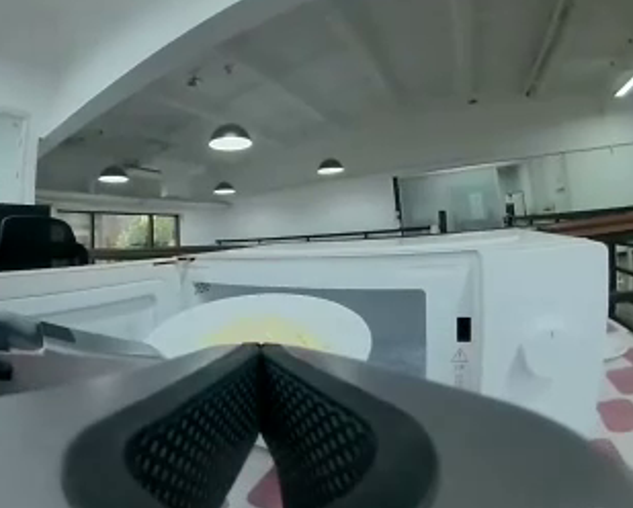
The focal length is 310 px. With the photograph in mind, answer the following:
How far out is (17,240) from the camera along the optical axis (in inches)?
33.07

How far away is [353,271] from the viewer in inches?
11.77

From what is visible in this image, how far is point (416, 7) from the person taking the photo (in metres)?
2.737

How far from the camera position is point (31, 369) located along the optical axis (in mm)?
92

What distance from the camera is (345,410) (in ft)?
0.254

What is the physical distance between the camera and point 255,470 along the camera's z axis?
340 mm

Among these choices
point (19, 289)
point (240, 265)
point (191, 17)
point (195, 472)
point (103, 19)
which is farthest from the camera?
point (103, 19)

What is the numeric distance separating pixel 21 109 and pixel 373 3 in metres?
3.857

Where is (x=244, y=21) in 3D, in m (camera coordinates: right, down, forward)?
(-0.338, -1.184, 1.280)

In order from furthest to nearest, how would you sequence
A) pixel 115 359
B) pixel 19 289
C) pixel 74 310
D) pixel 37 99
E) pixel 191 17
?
pixel 37 99, pixel 191 17, pixel 74 310, pixel 19 289, pixel 115 359

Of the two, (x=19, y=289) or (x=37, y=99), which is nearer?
(x=19, y=289)

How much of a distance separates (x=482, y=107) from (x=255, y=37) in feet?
13.547

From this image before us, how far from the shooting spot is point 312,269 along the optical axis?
1.031 ft

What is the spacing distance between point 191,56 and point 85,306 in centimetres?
181.5

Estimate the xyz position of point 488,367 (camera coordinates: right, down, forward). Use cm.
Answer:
(13.4, 9.0, 23.1)

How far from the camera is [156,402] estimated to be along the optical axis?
0.070m

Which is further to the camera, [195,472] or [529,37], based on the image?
[529,37]

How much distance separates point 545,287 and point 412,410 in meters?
0.198

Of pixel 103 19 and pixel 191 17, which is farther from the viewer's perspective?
pixel 103 19

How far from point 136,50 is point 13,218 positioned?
4.569 feet

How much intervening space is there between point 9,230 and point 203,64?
3.195 meters

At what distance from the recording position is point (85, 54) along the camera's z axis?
182.7cm

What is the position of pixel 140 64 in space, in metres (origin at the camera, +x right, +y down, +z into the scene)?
(-1.082, -1.166, 1.500)
